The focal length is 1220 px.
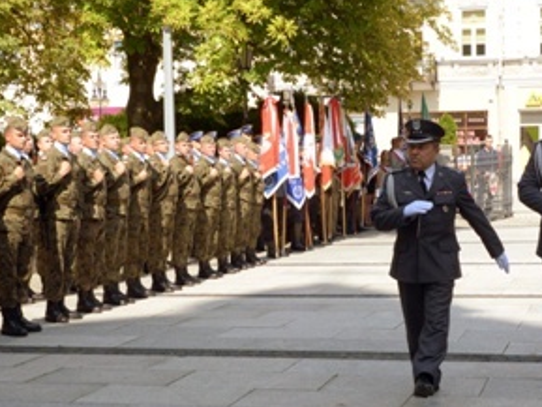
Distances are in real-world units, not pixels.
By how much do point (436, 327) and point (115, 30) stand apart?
1758 cm

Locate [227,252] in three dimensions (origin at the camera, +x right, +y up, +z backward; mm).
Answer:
(-617, -699, -17508)

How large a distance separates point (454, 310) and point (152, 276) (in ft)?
13.9

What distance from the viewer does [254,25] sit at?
899 inches

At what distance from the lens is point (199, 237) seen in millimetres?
16319

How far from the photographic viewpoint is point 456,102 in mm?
51129

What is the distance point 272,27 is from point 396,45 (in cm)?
400

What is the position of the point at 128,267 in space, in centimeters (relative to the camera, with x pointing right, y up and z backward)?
(-166, -74, -1423)

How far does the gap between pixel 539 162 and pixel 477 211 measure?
591 millimetres

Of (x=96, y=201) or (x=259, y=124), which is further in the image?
(x=259, y=124)

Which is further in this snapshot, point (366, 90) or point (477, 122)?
point (477, 122)

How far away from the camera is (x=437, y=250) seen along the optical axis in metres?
7.91

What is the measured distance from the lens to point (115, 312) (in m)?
13.2

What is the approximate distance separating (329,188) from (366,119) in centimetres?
479

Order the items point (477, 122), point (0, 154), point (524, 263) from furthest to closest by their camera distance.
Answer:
point (477, 122) → point (524, 263) → point (0, 154)

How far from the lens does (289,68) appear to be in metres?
23.7

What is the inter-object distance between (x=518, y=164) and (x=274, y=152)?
29944 mm

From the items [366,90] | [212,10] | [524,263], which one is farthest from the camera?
[366,90]

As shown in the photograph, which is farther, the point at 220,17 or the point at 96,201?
the point at 220,17

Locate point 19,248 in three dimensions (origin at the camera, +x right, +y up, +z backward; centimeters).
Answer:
(-230, -41, -1122)

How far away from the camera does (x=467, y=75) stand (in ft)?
167

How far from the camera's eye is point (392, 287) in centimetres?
1449

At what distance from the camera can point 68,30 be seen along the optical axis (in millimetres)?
26072
